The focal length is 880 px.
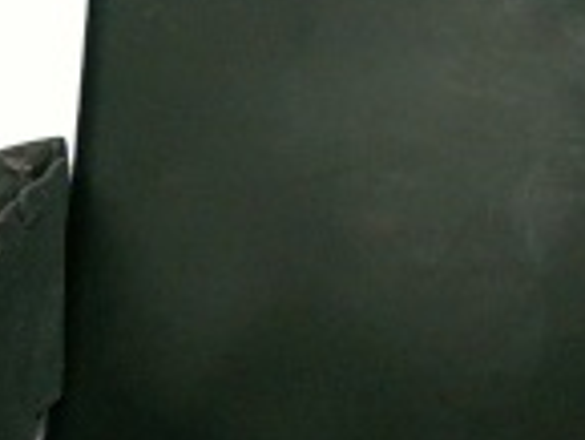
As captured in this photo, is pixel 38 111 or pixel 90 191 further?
pixel 38 111

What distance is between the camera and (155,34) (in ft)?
0.353

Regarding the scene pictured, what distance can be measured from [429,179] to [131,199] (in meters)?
0.034

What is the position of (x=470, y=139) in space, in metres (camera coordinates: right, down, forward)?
(0.020, -0.009, 0.098)

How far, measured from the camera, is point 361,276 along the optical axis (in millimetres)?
96

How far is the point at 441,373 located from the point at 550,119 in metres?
0.031

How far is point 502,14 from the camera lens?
100mm

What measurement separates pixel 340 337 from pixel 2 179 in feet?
0.127

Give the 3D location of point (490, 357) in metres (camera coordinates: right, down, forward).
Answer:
(0.021, 0.014, 0.093)

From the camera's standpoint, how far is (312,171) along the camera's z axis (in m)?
0.099

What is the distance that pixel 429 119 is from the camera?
9.8cm

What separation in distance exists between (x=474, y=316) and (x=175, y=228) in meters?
0.034

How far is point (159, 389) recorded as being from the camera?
0.318ft

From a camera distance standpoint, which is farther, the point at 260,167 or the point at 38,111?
the point at 38,111

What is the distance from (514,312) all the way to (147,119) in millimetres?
48

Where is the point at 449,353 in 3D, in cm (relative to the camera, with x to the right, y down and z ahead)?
(1.7, 1.4, 9.4)

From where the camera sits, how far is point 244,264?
0.322 feet

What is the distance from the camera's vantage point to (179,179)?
3.97 inches

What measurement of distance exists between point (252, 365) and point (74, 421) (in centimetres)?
2.0

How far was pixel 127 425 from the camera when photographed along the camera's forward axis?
0.097 meters
